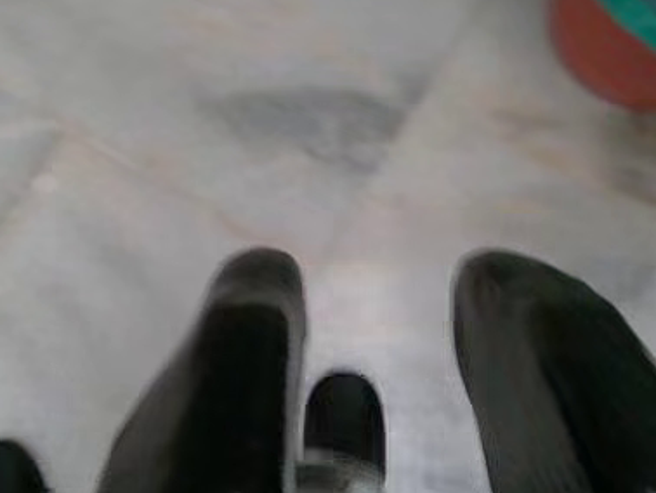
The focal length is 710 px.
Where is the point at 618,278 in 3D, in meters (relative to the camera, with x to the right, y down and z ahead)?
(0.274, 0.031, 0.677)

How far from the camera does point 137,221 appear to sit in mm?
664

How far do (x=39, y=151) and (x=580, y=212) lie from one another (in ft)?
1.753

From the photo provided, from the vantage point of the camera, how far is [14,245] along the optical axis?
0.652m

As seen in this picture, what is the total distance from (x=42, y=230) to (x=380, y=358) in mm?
350

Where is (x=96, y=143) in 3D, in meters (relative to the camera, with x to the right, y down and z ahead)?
(-0.232, -0.103, 0.678)

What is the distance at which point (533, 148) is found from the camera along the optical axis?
702 millimetres

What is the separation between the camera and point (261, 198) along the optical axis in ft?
2.220

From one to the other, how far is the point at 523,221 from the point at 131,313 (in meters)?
0.387

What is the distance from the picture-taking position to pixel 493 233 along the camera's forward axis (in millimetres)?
682

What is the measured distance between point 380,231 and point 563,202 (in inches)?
7.06

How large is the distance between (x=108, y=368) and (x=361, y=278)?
0.837 feet

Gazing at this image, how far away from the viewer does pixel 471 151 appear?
699 mm

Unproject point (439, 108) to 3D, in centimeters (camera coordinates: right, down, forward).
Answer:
(10.9, -13.7, 70.8)

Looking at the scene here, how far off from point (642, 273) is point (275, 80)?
403mm

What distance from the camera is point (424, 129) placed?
0.702m

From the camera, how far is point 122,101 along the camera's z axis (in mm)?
688

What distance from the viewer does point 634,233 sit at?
68.7 centimetres
